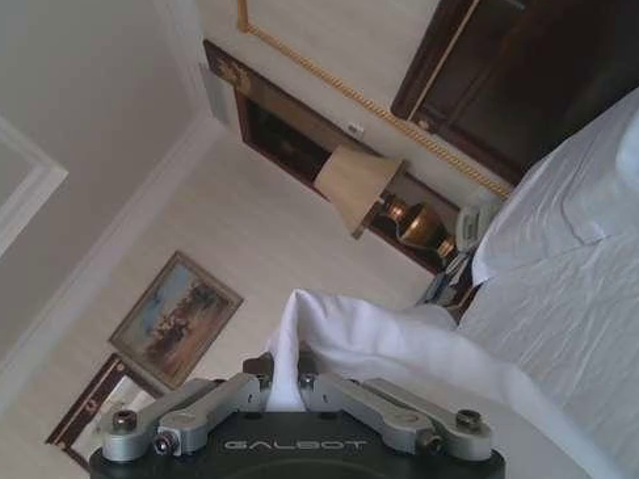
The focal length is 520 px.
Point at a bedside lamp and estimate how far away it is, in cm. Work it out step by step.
Position in the image: (353, 179)
Opposite edges: (314, 182), (436, 214)
Size in the image = √((436 - 314)² + (214 - 182)²) = 126 px
Physical size ≈ 57.5 cm
Depth = focal length · physical size / size in the image = 520 · 57.5 / 126 = 237.3 cm
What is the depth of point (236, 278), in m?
3.680
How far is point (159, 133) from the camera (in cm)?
351.5
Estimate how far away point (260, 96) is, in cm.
283.3
